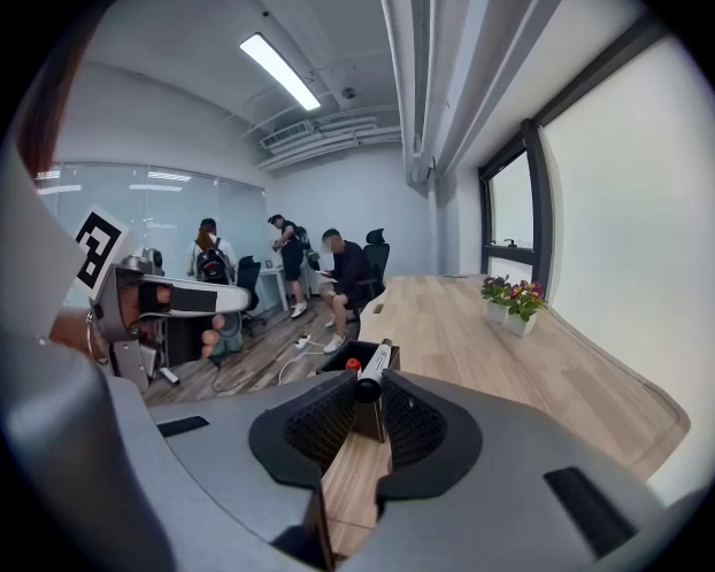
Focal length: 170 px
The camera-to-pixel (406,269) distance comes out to 9.3ft.
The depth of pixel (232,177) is 7.4ft.
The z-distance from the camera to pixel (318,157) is 9.0ft.
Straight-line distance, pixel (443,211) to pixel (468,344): 7.6ft.
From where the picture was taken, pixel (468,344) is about 1.3ft away.
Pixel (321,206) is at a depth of 9.7ft.
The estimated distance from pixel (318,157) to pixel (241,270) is 7.8ft.
